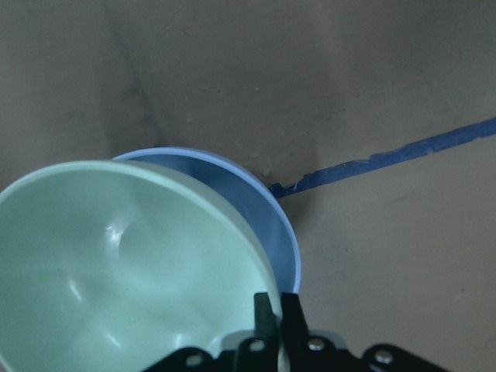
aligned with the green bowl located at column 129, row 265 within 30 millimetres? No
